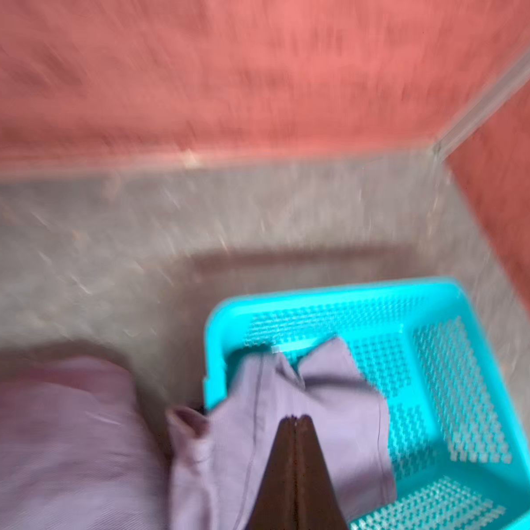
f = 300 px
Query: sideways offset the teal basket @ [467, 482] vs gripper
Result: Right 21.9 centimetres
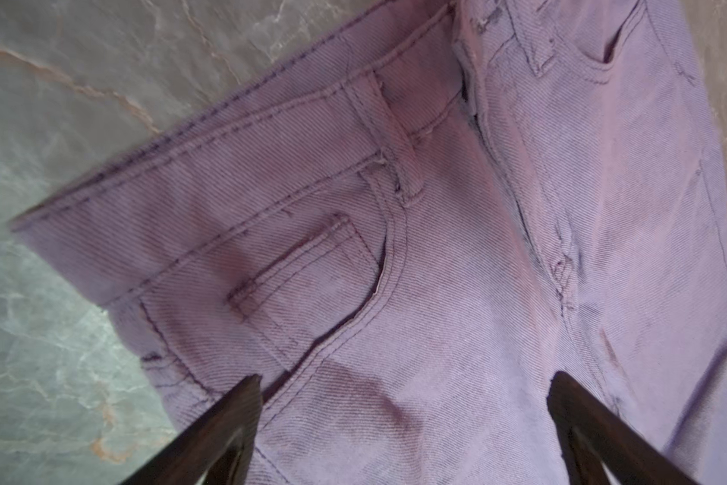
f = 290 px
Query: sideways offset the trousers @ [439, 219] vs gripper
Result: Right 1.8 centimetres
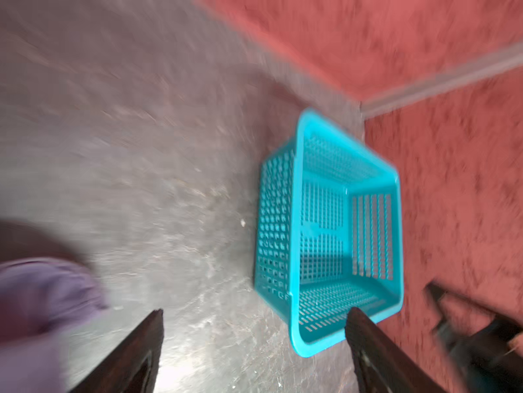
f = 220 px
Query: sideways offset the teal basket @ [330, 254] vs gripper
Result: Right 16.0 centimetres
